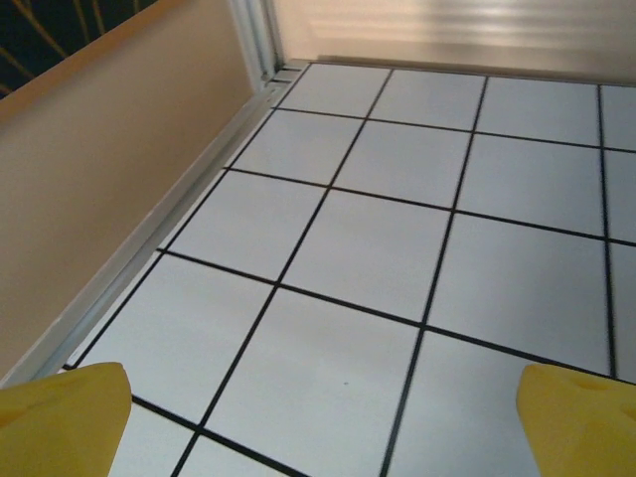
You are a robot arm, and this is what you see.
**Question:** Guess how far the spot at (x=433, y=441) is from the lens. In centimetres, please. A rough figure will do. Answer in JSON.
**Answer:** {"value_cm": 20}

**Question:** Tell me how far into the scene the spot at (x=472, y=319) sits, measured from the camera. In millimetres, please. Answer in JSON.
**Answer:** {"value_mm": 235}

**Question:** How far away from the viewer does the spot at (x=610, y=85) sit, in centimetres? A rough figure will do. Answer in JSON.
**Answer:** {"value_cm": 37}

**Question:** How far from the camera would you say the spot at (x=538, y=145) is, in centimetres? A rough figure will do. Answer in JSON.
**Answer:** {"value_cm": 33}

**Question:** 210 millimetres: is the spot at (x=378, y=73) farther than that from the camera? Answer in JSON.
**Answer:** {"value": true}

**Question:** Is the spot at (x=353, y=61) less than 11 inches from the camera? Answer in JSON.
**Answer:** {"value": false}

